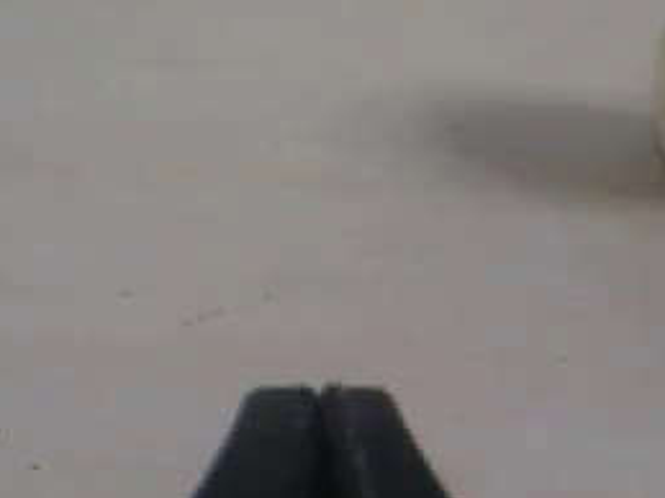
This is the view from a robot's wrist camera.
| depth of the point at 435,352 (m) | 0.38 |
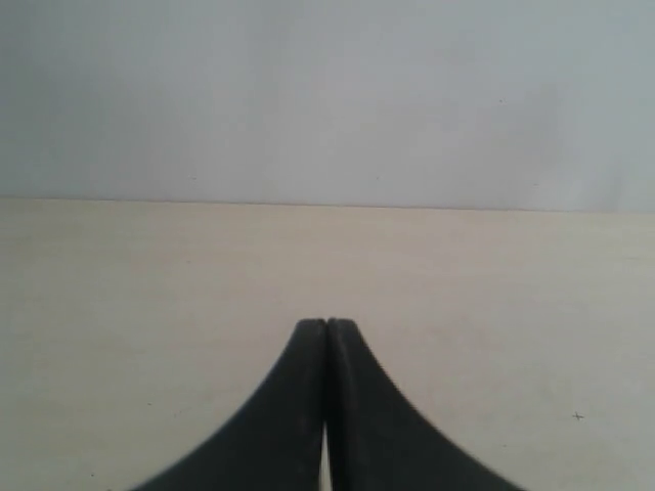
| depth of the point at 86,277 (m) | 0.52 |
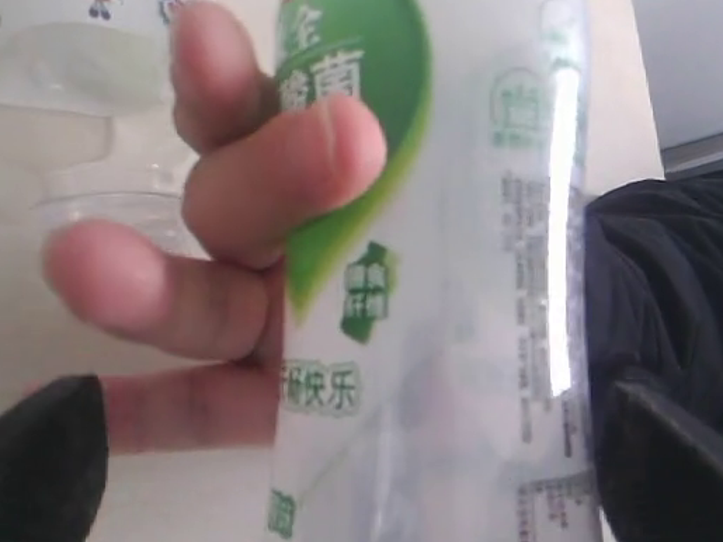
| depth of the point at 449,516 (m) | 0.09 |
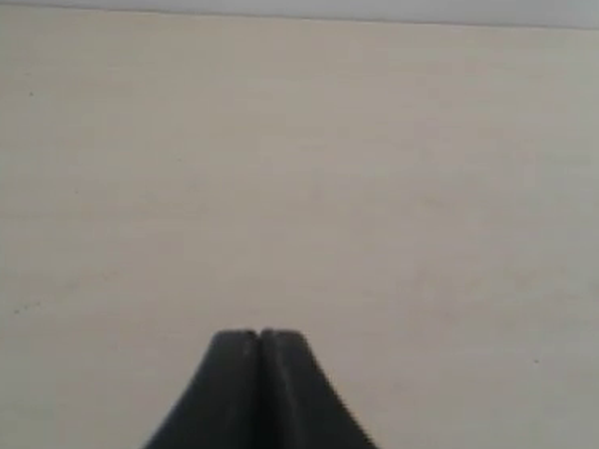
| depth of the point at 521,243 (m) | 0.47 |
